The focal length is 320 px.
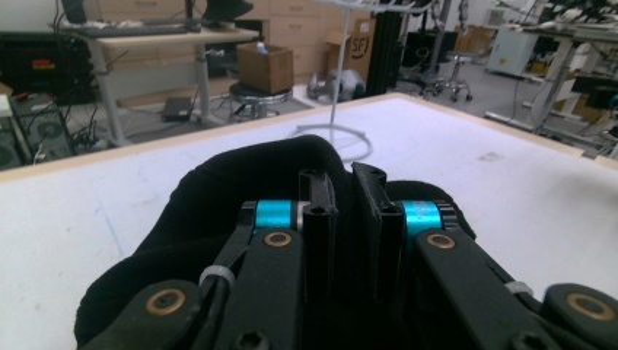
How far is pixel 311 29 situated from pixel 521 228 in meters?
3.141

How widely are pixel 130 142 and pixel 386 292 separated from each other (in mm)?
1952

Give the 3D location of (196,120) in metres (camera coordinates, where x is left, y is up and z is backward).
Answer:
(0.804, 0.388, -2.244)

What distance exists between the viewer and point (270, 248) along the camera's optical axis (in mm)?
68

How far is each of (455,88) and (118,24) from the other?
3.102 metres

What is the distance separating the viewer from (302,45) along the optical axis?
3123 mm

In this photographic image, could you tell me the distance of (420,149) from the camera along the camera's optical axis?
1.705 ft

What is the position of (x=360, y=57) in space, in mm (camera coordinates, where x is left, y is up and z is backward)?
(-504, 1149, -3093)

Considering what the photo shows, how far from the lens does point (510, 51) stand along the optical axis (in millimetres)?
4307

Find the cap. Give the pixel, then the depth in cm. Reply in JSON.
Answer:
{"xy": [248, 181], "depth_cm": 13.3}

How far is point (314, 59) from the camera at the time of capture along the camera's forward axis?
3280mm

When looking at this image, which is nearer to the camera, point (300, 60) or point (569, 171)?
point (569, 171)

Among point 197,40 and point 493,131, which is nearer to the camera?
point 493,131

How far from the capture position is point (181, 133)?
2.039 metres

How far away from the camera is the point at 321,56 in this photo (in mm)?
3314

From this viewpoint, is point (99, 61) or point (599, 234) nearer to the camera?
point (599, 234)

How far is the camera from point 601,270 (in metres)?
0.302

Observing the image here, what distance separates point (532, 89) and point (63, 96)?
4745 millimetres
